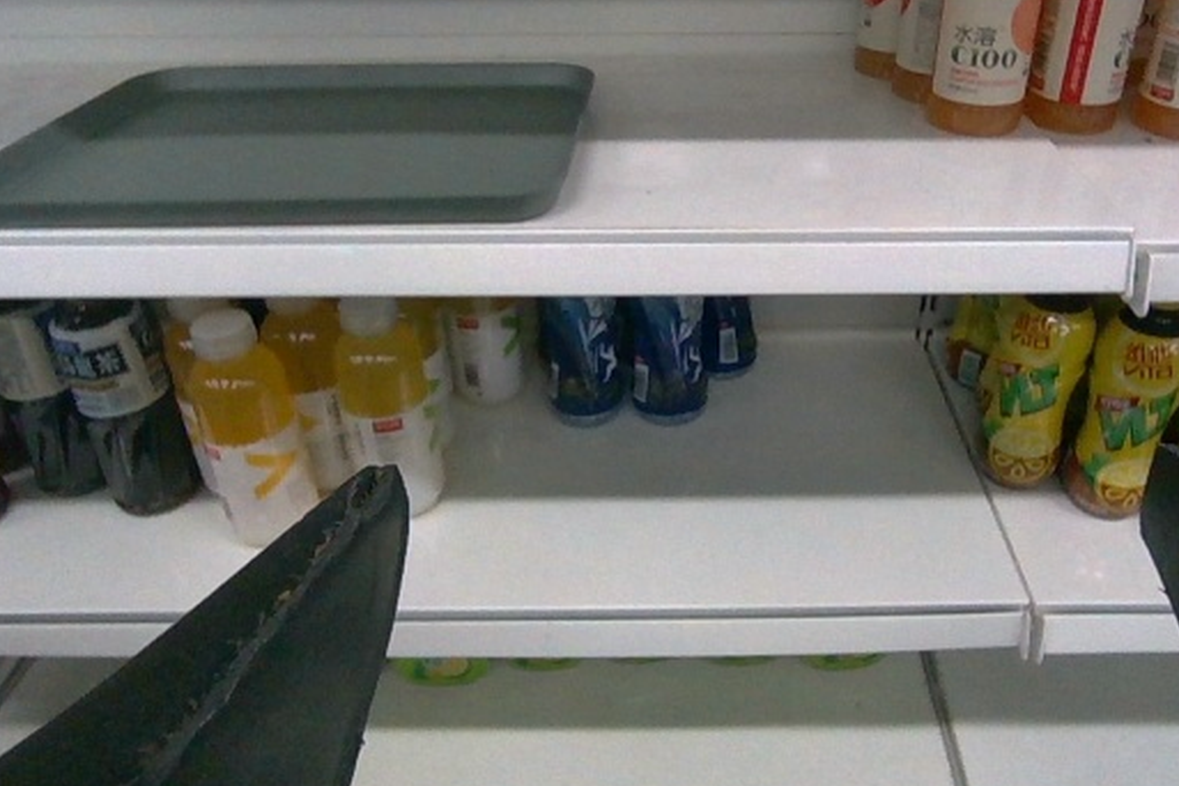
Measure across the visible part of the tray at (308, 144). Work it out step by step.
Real size: about 34.3 cm
Endpoints: (5, 148), (572, 141)
Apparent size = sqrt((572 - 5)^2 + (148 - 141)^2) = 567 px
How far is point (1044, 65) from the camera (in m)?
0.624
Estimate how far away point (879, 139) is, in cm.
61.9
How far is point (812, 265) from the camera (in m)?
0.490
